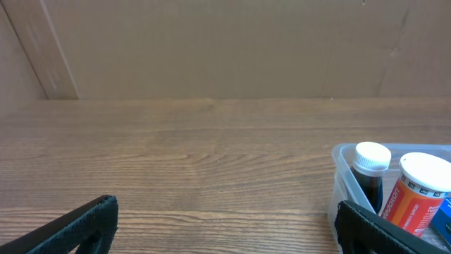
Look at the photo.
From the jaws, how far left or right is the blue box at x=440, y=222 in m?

0.239 m to the right, more or less.

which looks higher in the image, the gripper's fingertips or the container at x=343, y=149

The container at x=343, y=149 is higher in the image.

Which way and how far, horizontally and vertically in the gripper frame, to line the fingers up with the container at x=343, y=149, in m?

Move 0.126 m to the right and 0.056 m down.

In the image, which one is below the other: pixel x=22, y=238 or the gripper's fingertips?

In the image, pixel x=22, y=238 is below the gripper's fingertips.

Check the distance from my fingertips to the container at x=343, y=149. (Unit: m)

Something like 0.195 m.

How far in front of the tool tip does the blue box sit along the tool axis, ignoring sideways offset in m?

0.111 m or so.

